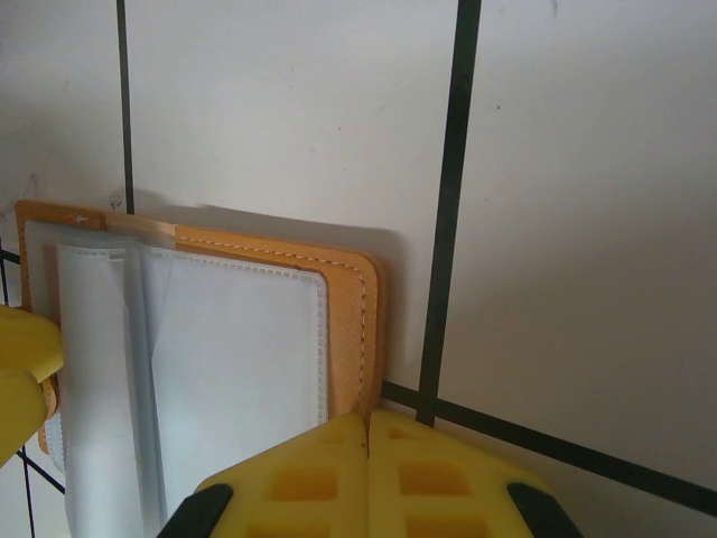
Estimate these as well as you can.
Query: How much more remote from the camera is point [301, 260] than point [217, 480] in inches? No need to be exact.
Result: 1 inch
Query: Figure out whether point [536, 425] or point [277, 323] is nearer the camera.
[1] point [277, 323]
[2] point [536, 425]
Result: 2
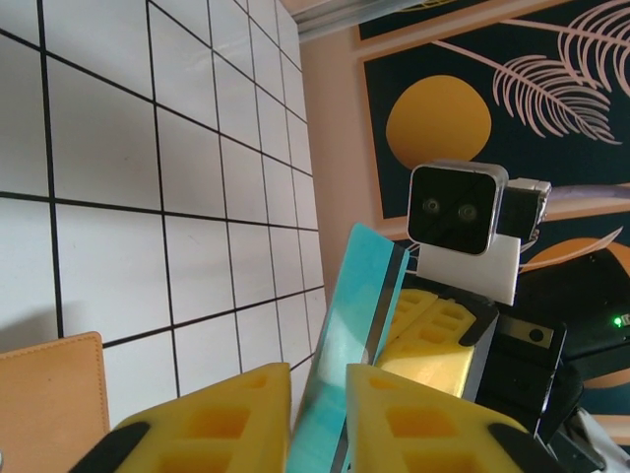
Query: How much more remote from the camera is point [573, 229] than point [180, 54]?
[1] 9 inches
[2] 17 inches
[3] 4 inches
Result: 1
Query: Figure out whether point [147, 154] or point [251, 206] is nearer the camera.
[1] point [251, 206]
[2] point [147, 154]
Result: 2
